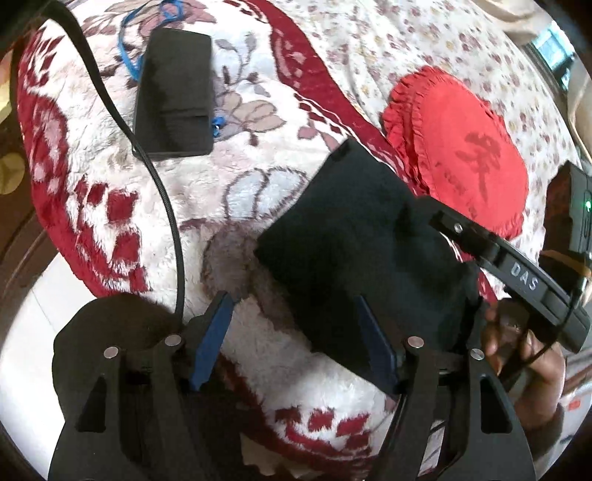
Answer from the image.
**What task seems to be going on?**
Grippers seem to be handling or folding a black cloth on a bed.

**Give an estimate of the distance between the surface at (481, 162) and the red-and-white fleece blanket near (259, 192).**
40.7 cm

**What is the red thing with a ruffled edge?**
It looks like a small cushion with a frilled border.

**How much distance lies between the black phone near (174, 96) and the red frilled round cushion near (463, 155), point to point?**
43.2 cm

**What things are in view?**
A black cloth, a phone with a blue cord, a red frilled cushion, floral bedding, a black cable, grippers and a person's hand are in view.

